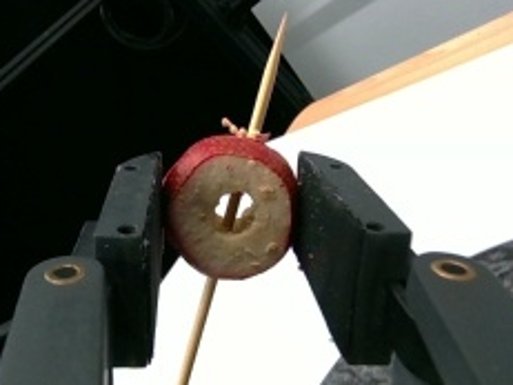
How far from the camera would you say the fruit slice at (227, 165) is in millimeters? Roughly 91 millimetres.
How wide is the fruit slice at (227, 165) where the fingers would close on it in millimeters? Close to 24 millimetres.
